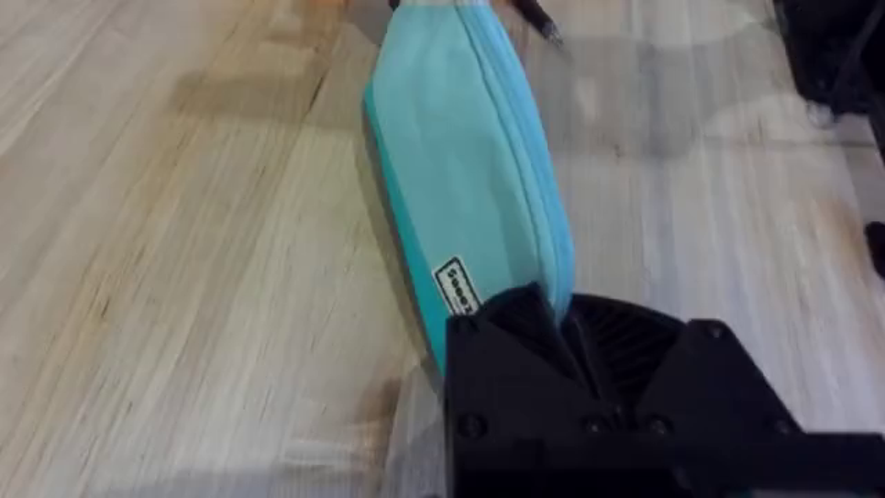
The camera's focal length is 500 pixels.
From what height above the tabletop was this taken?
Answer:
Approx. 25.7 cm
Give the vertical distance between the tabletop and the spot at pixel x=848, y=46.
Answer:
Approx. 2.3 cm
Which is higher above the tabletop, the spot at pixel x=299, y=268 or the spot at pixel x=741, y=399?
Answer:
The spot at pixel x=741, y=399
